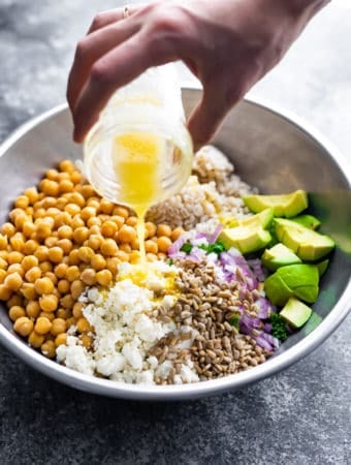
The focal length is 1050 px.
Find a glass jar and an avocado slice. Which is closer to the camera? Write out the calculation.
Glass jar: pixel (140, 142), depth ≈ 58.6 cm
Avocado slice: pixel (279, 203), depth ≈ 73.8 cm
Compare the depths: 58.6 < 73.8
Closer to the camera: glass jar
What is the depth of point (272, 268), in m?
0.697
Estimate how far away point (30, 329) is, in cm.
66.3
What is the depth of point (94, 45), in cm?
53.8
